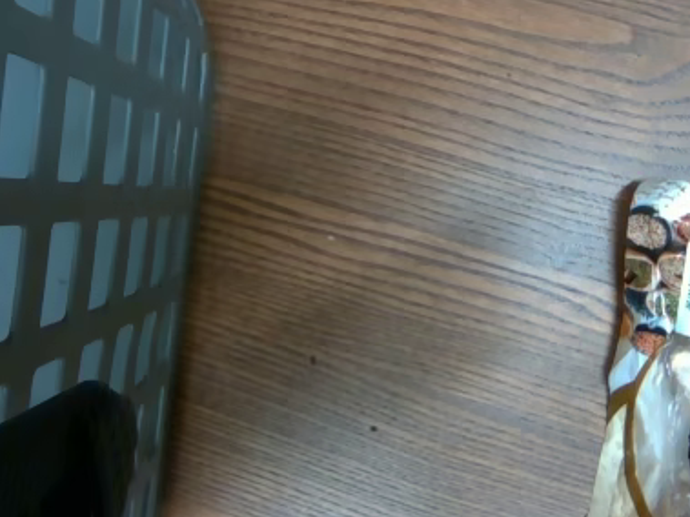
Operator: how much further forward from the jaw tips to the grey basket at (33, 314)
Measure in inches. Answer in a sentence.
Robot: In the pointing direction, the distance still to close between the jaws and the grey basket at (33, 314) is 2.0 inches.
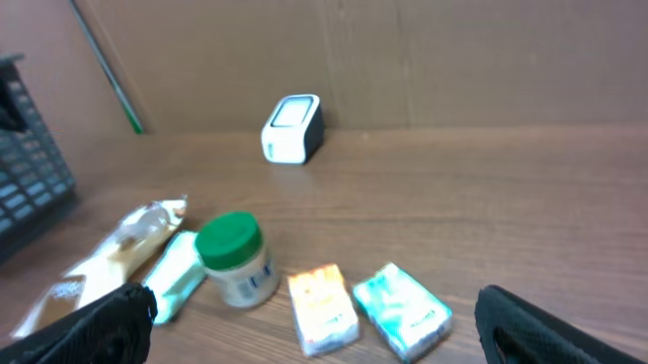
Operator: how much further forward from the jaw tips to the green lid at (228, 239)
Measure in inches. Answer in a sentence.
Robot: In the pointing direction, the distance still to close between the jaws and the green lid at (228, 239) is 7.7 inches.
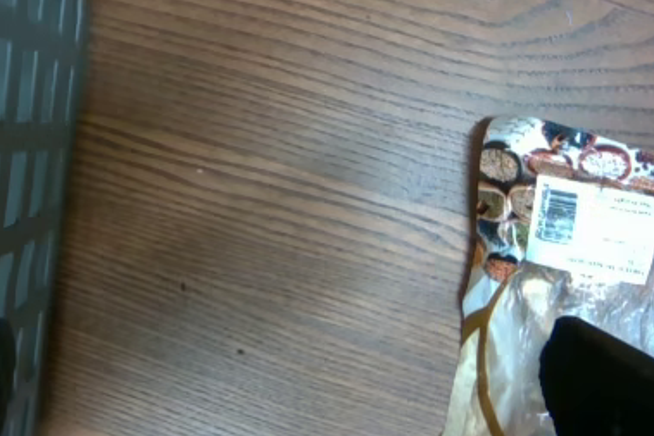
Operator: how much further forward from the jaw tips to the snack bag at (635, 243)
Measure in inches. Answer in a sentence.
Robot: In the pointing direction, the distance still to close between the jaws and the snack bag at (635, 243) is 5.1 inches.
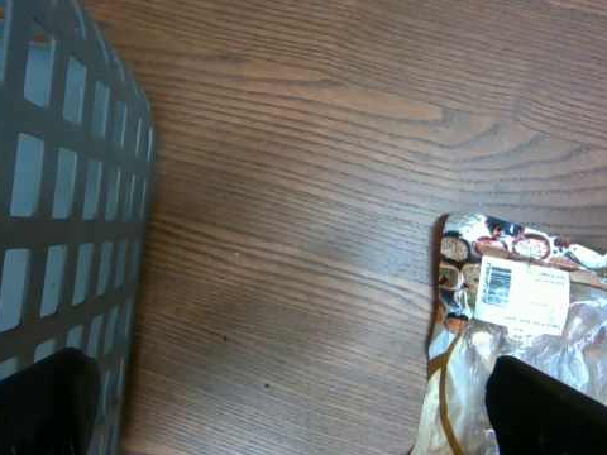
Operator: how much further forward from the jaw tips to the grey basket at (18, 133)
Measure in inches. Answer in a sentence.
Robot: In the pointing direction, the distance still to close between the jaws and the grey basket at (18, 133) is 2.1 inches.
